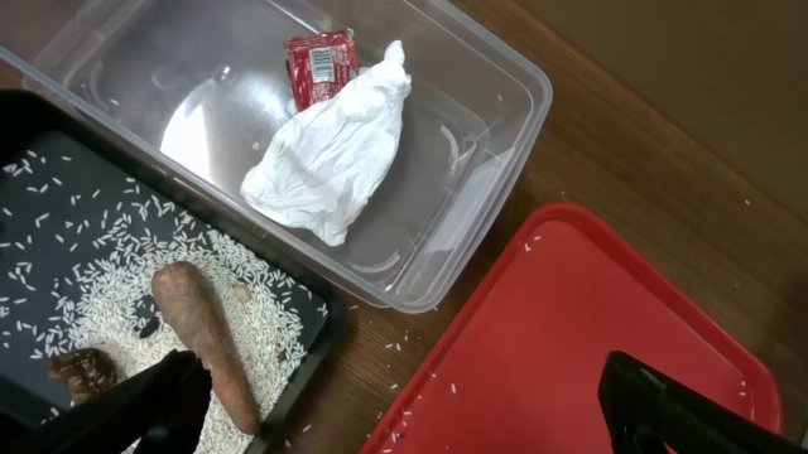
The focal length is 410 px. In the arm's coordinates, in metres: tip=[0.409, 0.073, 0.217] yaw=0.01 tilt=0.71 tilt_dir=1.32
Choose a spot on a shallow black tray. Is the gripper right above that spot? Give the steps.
Shallow black tray: at (37, 164)
Spot straight below the gripper: (338, 336)
Offset right in the picture ≈ -0.218 m
Offset up in the picture ≈ 0.118 m
Picture right, in the arm's axes = (cos(yaw), sin(yaw)) = (cos(0.01), sin(0.01)) = (1.000, 0.010)
Picture up, in the arm's axes = (-sin(yaw), cos(yaw)) = (-0.010, 1.000)
Move = offset right × picture right + offset up × picture up = -0.218 × (1.000, 0.010) + 0.118 × (-0.010, 1.000) = (-0.219, 0.116) m
Target = tip + move = (0.409, 0.073) + (-0.219, 0.116) = (0.190, 0.189) m
Length of the move = √((-0.219)² + 0.116²) = 0.248 m
Lined up (within 0.02 m)? 0.248 ≥ 0.02, so no
